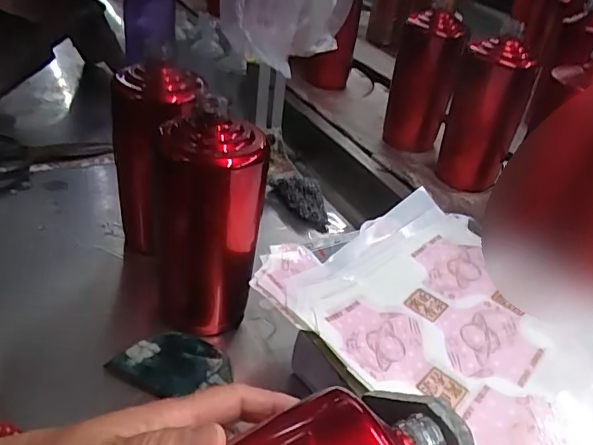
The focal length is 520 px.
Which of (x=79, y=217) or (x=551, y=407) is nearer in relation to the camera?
(x=551, y=407)

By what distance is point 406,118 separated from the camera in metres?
0.754

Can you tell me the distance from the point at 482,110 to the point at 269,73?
10.43 inches

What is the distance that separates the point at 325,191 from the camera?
27.86 inches

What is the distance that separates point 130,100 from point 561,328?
40.4 cm

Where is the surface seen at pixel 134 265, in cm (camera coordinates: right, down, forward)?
(-16.7, 4.4, 53.4)

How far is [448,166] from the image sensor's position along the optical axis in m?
0.674

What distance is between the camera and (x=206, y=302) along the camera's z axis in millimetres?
441

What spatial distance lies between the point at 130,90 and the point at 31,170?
0.256m

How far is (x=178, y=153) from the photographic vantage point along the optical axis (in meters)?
0.354

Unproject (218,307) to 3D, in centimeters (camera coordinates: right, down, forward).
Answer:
(-6.5, 7.1, 43.4)

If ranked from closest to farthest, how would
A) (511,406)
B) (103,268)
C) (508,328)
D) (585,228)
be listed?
(511,406), (508,328), (103,268), (585,228)

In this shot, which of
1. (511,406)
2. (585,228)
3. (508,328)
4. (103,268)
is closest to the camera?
(511,406)

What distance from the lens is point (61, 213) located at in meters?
0.566

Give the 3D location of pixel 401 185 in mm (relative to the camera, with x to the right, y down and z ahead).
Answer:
(136, -48, 673)

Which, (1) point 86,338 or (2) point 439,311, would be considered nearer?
(2) point 439,311

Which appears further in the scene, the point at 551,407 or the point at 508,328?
the point at 508,328

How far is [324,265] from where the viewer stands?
44.7cm

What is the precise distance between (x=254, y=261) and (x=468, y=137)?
0.376 meters

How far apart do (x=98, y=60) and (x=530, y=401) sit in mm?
797

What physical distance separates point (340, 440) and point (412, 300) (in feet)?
0.729

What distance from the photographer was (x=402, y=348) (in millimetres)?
388

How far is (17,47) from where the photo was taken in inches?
32.79
